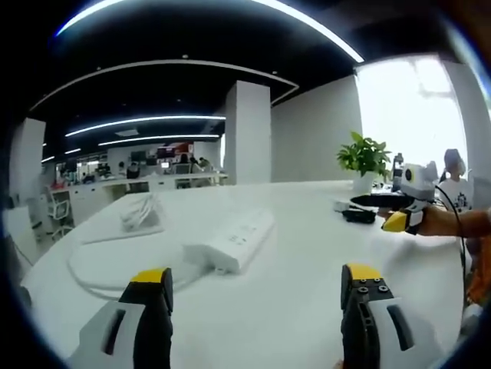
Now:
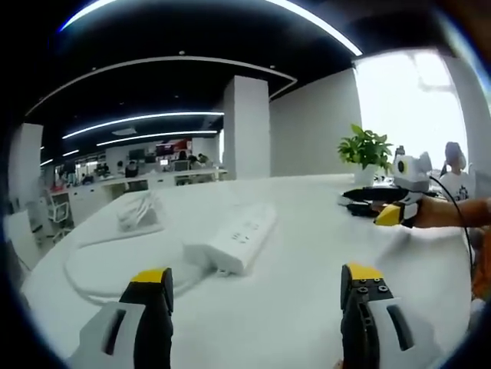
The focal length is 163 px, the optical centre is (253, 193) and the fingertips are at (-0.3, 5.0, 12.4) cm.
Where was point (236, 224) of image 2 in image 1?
[234, 227]
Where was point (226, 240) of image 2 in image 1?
[224, 241]
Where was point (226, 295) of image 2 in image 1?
[223, 292]
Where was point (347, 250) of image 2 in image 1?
[343, 254]
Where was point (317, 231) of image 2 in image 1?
[312, 236]
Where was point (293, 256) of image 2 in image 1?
[288, 258]
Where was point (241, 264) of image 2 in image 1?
[238, 264]
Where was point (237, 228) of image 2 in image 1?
[235, 231]
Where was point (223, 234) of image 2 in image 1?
[221, 236]
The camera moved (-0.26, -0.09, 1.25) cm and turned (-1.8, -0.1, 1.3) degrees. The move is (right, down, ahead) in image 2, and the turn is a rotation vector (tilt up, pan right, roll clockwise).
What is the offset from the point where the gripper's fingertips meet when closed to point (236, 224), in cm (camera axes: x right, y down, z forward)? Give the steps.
Match in image 1: (234, 227)
Lens distortion: small
With the camera's turn undone = (234, 227) rotated by (1.8, 0.1, -1.3) degrees = (235, 222)
Disparity in y = 222 − 224 = -2 px, too small to triangulate
Depth ≈ 25.0 cm
Right of the camera = (x − centre x) × depth ÷ focal length = (236 − 253) × 25.0 ÷ 163 = -2.6 cm
Down from the camera = (y − centre y) × depth ÷ focal length = (224 − 193) × 25.0 ÷ 163 = 4.8 cm
From the fingertips = (right, down, depth) − fingertips = (-2.6, 4.8, 25.0) − (-0.3, 5.0, 12.4) = (-2.3, -0.2, 12.6) cm
Would the fingertips close on that exact spot? no
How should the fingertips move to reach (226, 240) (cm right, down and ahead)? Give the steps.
Match in image 1: (224, 241)
Lens distortion: small
With the camera's turn undone = (224, 241) rotated by (1.8, 0.1, -1.3) degrees = (226, 236)
Disparity in y = 236 − 240 = -4 px, too small to triangulate
Depth ≈ 20.3 cm
Right of the camera ≈ -3.5 cm
Down from the camera ≈ 6.0 cm
From the fingertips = (right, down, depth) − fingertips = (-3.5, 6.0, 20.3) − (-0.3, 5.0, 12.4) = (-3.2, 1.0, 7.9) cm
Would the fingertips close on that exact spot? no
